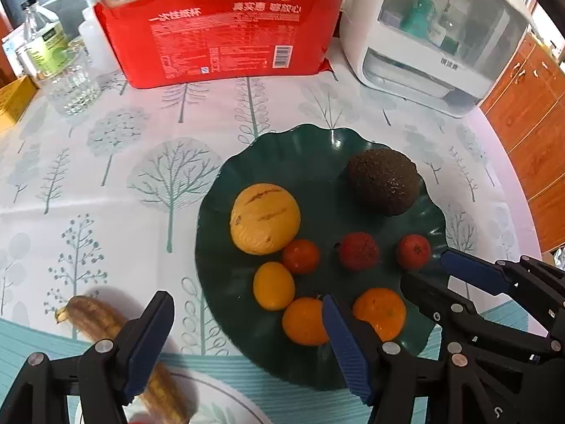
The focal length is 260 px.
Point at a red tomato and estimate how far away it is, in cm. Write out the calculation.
Position in the image: (300, 257)
Endpoints: (288, 270), (314, 244)
Size in pixels = sqrt((314 - 288)^2 + (270 - 244)^2) = 37 px
Real size ≈ 2.8 cm
Distance from the camera = focal length * real size / size in pixels = 260 * 2.8 / 37 = 19.7 cm
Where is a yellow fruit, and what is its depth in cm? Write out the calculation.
Position in the image: (266, 212)
Endpoints: (265, 183), (265, 254)
Size in pixels = 254 - 183 = 71 px
Real size ≈ 5.1 cm
Distance from the camera = focal length * real size / size in pixels = 260 * 5.1 / 71 = 18.7 cm
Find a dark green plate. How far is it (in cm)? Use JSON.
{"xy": [305, 159], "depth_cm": 24.3}
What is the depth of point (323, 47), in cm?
26.7
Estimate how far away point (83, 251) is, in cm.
22.0
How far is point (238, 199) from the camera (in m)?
0.191
